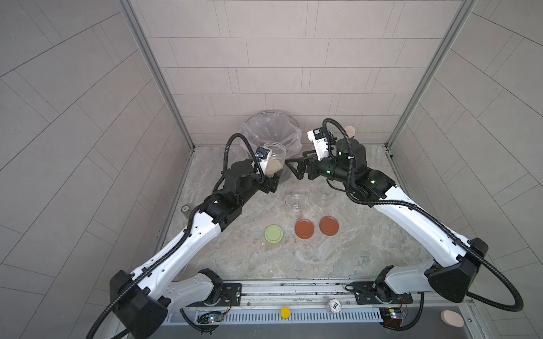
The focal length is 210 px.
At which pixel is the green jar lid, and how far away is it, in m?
(273, 234), 0.878 m
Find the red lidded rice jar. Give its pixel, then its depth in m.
(296, 204), 0.978 m
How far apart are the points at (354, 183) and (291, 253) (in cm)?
47.4
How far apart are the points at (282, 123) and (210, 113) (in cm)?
39.7
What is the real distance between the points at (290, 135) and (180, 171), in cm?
66.0
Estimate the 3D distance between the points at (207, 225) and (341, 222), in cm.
63.0
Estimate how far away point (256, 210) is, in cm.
95.5
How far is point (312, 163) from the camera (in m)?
0.577
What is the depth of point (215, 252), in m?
0.838
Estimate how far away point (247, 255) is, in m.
0.831
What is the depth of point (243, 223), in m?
0.917
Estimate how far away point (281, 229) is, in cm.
89.2
